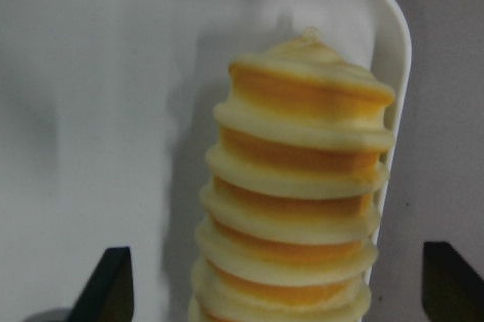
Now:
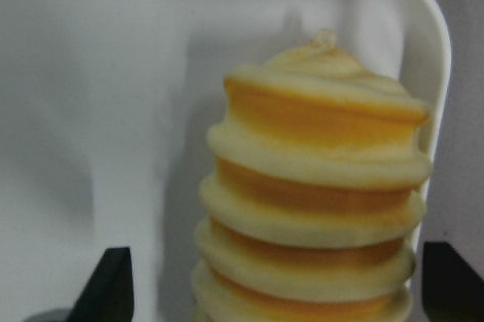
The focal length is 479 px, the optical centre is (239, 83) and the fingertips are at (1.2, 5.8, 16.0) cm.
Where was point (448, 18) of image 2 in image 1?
[410, 22]
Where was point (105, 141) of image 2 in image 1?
[124, 118]
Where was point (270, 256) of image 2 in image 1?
[263, 206]
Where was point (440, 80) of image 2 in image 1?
[402, 72]
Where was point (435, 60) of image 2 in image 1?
[398, 55]
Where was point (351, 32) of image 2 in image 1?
[332, 30]
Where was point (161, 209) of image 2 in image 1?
[169, 178]
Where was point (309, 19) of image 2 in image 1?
[298, 19]
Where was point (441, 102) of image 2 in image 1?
[403, 91]
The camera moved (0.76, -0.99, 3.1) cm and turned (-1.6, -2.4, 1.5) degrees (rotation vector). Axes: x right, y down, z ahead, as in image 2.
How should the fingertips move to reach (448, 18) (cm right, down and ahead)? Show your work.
Match in image 1: (410, 22)
Lens distortion: small
Corrected for the turn = (410, 22) rotated by (1.6, 2.4, -1.5) degrees = (432, 2)
Parallax in x = 432 − 448 = -16 px
Pixels from centre = 432 − 239 = 193 px
Depth = (focal length × move right − pixels from centre × move ahead) ÷ parallax = (479 × 0.76 − 193 × 3.1) ÷ (-16) = (364.04 − 598.3) ÷ (-16) = -234.26 ÷ (-16) = 14.6 cm
Right of the camera = (x − centre x) × depth ÷ focal length = (448 − 239) × 14.6 ÷ 479 = 6.4 cm
Down from the camera = (y − centre y) × depth ÷ focal length = (18 − 83) × 14.6 ÷ 479 = -2.0 cm
Offset = (right, down, depth) − fingertips = (6.4, -2.0, 14.6) − (1.2, 5.8, 16.0) = (5.2, -7.8, -1.4) cm
If I closed now, would that point be between the fingertips? no
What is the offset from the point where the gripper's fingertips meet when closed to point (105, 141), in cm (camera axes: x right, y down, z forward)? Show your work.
Match in image 1: (124, 118)
Lens distortion: small
Corrected for the turn = (124, 118) rotated by (1.6, 2.4, -1.5) degrees = (146, 107)
Parallax in x = 146 − 105 = 41 px
Pixels from centre = 146 − 239 = -93 px
Depth = (focal length × move right − pixels from centre × move ahead) ÷ parallax = (479 × 0.76 − (-93) × 3.1) ÷ 41 = (364.04 − (-288.3)) ÷ 41 = 652.34 ÷ 41 = 15.9 cm
Right of the camera = (x − centre x) × depth ÷ focal length = (105 − 239) × 15.9 ÷ 479 = -4.4 cm
Down from the camera = (y − centre y) × depth ÷ focal length = (141 − 83) × 15.9 ÷ 479 = 1.9 cm
Offset = (right, down, depth) − fingertips = (-4.4, 1.9, 15.9) − (1.2, 5.8, 16.0) = (-5.6, -3.9, -0.1) cm
If I closed now, would that point be between the fingertips? no
